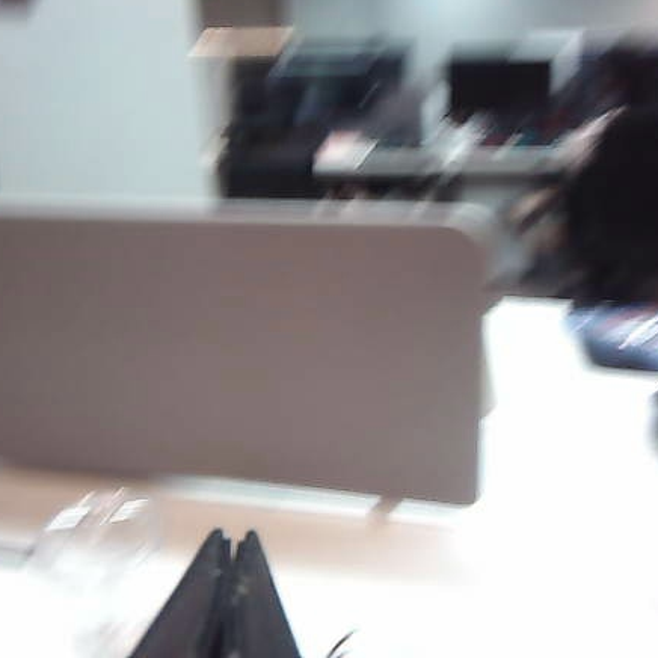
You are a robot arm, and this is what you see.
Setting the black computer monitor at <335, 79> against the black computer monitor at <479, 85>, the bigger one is the black computer monitor at <335, 79>.
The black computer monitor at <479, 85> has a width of 0.260 meters.
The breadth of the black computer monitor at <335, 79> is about 0.438 meters.
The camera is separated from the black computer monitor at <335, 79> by 3.913 meters.
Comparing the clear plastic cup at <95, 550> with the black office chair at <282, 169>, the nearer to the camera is the clear plastic cup.
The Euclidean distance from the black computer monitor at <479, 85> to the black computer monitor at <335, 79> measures 0.794 meters.
